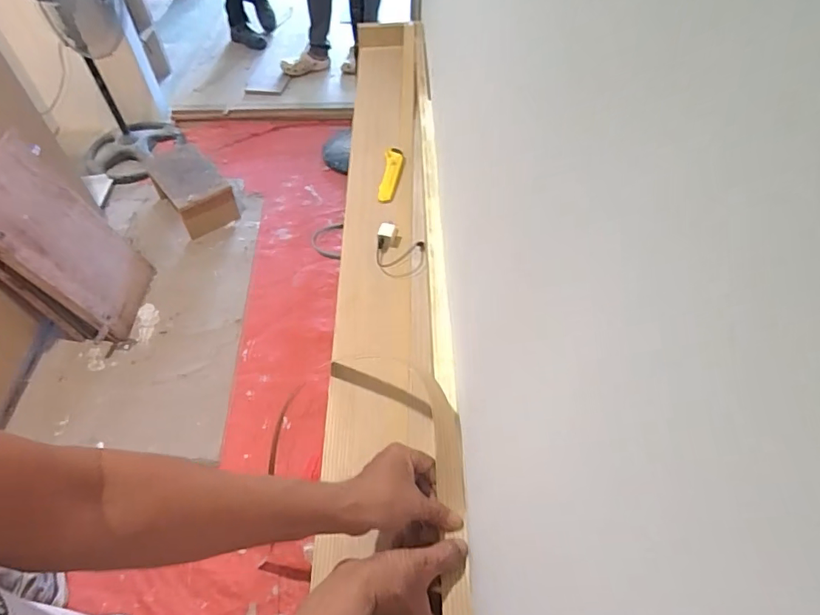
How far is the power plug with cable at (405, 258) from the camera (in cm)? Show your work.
Opposite edges: (393, 223), (393, 278)
Real size parallel to the image plane ≈ 9.6 cm
Size in the image = 278 − 223 = 55 px
Focal length ≈ 490 px
Depth = focal length × real size ÷ size in the image = 490 × 9.6 ÷ 55 = 85.5 cm
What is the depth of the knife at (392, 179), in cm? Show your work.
Opposite edges: (397, 148), (385, 203)
Real size parallel to the image plane ≈ 11.3 cm
Size in the image = √((397 − 385)² + (203 − 148)²) = 56 px
Depth = focal length × real size ÷ size in the image = 490 × 11.3 ÷ 56 = 98.9 cm
